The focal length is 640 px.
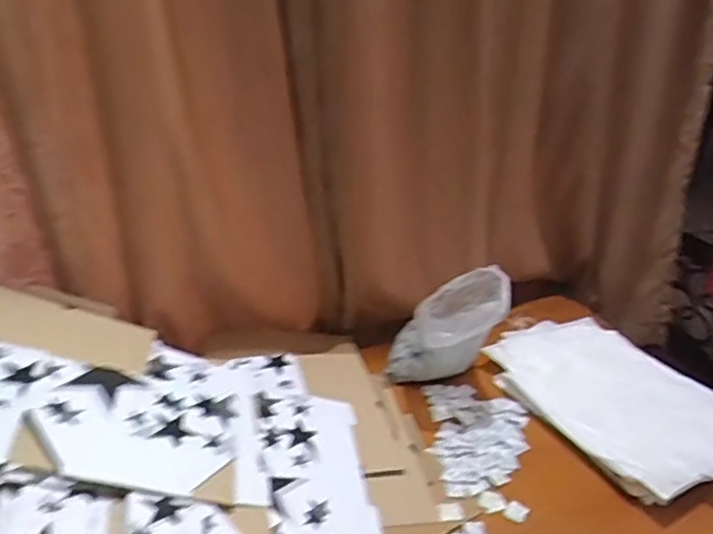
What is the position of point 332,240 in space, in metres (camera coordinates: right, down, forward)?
(-0.044, -0.049, 1.174)

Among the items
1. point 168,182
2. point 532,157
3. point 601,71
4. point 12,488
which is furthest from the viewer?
point 532,157

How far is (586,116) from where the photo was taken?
4.091 feet

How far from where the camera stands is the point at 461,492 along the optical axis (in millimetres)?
1012

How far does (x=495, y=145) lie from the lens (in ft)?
4.025

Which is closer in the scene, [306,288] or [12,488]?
[12,488]

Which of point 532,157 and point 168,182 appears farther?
point 532,157

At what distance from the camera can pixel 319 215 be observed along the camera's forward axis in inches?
44.95

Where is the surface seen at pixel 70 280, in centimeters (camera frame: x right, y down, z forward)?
(-48.3, 2.2, 108.0)

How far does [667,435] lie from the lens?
107.1 cm

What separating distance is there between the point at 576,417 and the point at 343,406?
16.37 inches

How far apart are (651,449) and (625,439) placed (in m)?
0.042

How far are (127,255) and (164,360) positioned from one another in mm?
193

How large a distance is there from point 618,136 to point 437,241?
0.409 m

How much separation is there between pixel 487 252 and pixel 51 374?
2.614ft

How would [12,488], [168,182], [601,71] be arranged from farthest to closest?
[601,71]
[168,182]
[12,488]

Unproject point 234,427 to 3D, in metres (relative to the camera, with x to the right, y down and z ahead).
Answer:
(-0.178, 0.235, 0.935)

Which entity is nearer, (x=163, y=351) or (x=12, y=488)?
(x=12, y=488)

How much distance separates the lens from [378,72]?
104.8 centimetres

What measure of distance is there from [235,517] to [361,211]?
58.3cm

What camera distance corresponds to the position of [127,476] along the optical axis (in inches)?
31.73

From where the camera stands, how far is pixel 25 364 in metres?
0.854

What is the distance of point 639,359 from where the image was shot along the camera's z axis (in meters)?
1.186
